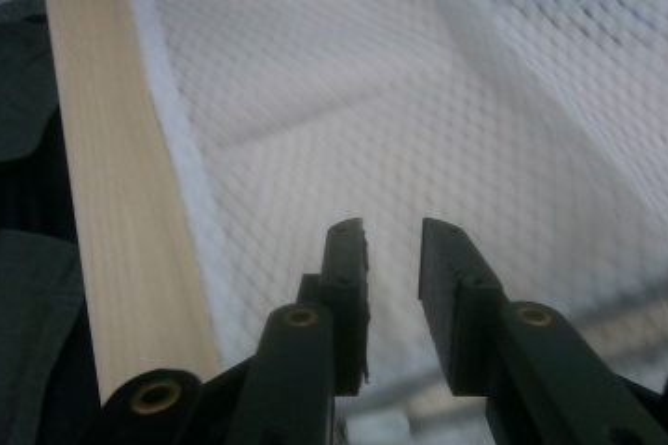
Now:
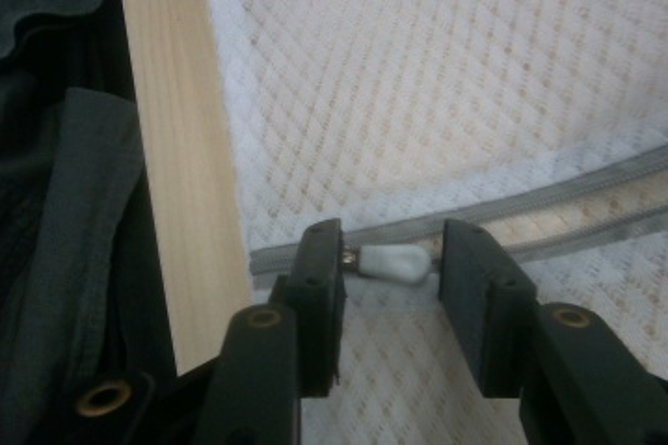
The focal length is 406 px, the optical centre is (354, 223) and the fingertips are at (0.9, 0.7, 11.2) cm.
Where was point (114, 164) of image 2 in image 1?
[50, 307]
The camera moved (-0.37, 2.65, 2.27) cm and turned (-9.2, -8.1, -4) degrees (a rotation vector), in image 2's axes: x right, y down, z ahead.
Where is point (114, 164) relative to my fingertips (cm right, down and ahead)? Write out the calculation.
In image 1: (50, 307)
Lens distortion: small
With the camera's turn undone = (50, 307) rotated by (9.2, 8.1, 4) degrees = (133, 219)
Parallax in y = 219 - 164 = 55 px
Pixels from centre = 219 - 223 = -4 px
Depth = (focal length × move down - pixels from centre × move ahead) / parallax = (406 × 2.65 - (-4) × 2.27) / 55 = (1075.9 - (-9.08)) / 55 = 1084.98 / 55 = 19.7 cm
Right of the camera = (x - centre x) × depth / focal length = (114 - 354) × 19.7 / 406 = -11.6 cm
Down from the camera = (y - centre y) × depth / focal length = (164 - 223) × 19.7 / 406 = -2.9 cm
From the fingertips = (right, down, depth) - fingertips = (-11.6, -2.9, 19.7) - (0.9, 0.7, 11.2) = (-12.5, -3.6, 8.5) cm
If I closed now, would that point be between the fingertips? no
